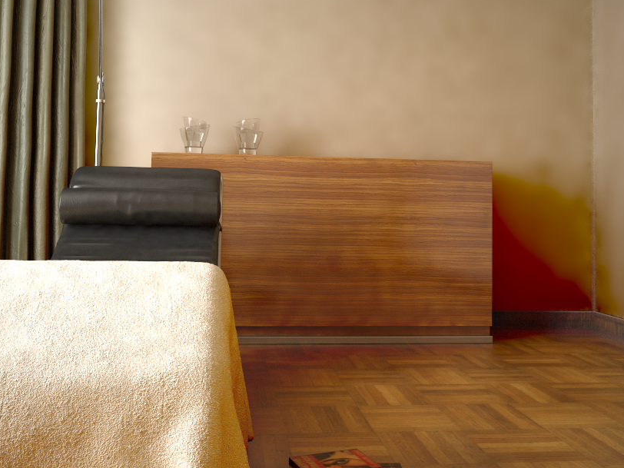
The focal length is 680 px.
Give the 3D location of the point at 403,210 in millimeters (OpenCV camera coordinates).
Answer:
(446, -114, 3333)

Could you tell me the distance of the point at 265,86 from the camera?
12.0 feet

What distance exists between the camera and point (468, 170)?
11.1 feet

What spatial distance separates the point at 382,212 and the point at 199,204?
115 cm

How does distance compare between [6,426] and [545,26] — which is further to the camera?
[545,26]

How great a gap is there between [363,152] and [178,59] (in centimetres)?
113

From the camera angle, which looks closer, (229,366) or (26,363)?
(26,363)

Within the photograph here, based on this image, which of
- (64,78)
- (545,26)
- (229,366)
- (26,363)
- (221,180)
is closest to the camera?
(26,363)

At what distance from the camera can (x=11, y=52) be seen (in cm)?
310

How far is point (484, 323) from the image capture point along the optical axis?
3.41m

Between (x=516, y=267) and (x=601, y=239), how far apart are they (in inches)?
19.6

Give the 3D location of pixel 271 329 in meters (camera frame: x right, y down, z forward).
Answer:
(-0.19, 0.45, 3.30)

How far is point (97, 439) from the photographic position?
1111mm

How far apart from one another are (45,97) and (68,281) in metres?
2.04

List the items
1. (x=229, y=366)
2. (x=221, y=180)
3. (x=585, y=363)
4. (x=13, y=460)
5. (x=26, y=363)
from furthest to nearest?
(x=585, y=363) > (x=221, y=180) > (x=229, y=366) > (x=26, y=363) > (x=13, y=460)

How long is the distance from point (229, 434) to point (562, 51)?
342 centimetres

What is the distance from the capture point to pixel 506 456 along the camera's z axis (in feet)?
6.12

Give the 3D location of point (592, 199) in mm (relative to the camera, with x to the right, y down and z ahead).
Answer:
(1618, -201, 3929)

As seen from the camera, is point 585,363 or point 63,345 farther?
point 585,363

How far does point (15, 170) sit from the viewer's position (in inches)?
122

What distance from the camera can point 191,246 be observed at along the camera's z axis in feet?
7.98

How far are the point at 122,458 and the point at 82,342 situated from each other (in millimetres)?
226

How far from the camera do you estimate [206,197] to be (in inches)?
97.2
